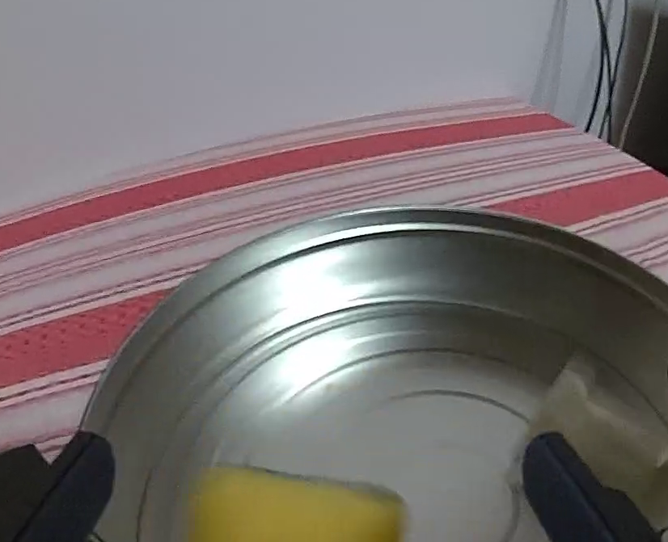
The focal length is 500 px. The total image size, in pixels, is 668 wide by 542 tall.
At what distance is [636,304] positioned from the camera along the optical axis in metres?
0.217

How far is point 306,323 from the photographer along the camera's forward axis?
22.7 cm

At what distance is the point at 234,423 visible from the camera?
199 mm

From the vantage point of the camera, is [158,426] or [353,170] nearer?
[158,426]

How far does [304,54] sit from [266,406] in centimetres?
37.3

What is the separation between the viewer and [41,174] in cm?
38.8

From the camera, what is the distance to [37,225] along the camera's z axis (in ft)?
1.146

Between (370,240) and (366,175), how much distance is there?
0.630 ft

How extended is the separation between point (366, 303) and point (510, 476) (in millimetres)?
105

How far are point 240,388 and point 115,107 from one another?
30.9cm

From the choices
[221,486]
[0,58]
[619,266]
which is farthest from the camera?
[0,58]

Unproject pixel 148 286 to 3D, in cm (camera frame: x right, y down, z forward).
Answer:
(-11.8, 0.9, 30.0)

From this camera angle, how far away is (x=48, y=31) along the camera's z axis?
322 mm

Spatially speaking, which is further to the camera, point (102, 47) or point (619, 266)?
point (102, 47)

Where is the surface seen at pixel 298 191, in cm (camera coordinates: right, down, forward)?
(-2.9, -6.5, 39.6)

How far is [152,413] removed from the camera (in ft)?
0.575

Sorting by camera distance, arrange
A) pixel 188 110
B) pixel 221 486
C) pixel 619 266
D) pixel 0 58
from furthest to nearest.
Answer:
pixel 188 110 → pixel 0 58 → pixel 619 266 → pixel 221 486

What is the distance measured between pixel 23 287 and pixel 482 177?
38.5cm

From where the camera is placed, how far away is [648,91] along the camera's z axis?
70.8 centimetres

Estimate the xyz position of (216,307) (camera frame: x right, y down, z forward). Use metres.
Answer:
(-0.050, 0.015, 0.207)

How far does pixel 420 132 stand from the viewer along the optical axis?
49.5 cm

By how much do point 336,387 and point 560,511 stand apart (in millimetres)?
142
